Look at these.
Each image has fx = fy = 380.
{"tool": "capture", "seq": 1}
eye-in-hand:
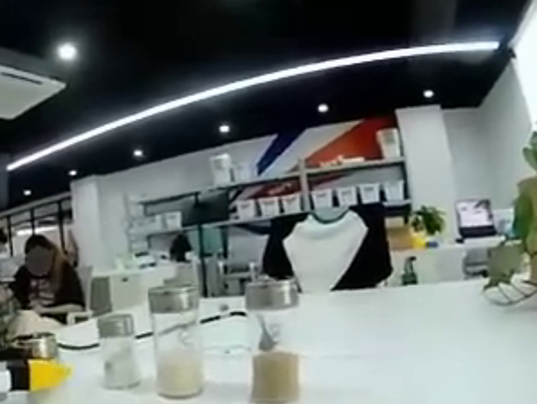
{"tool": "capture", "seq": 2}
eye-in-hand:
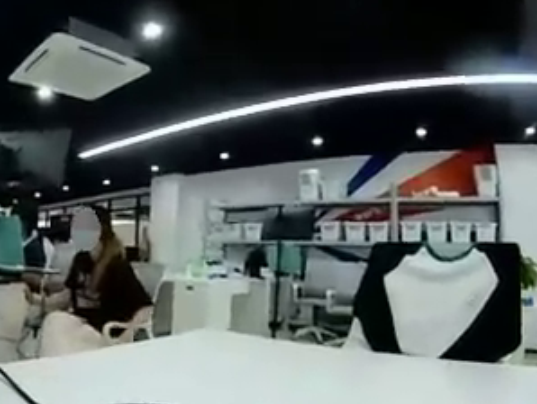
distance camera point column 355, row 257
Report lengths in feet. About 15.7ft.
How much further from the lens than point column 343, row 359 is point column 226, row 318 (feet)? About 8.8ft.
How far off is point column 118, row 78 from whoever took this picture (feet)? About 10.1ft.
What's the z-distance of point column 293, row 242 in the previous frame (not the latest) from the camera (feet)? About 4.4ft.
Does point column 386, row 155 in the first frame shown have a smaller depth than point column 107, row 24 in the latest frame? No.
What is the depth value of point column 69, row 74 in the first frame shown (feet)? About 11.2ft.
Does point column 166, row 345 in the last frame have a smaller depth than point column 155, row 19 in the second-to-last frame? Yes.
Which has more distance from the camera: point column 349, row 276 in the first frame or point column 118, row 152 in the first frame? Point column 118, row 152 in the first frame.
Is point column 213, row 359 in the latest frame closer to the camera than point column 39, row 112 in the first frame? Yes.
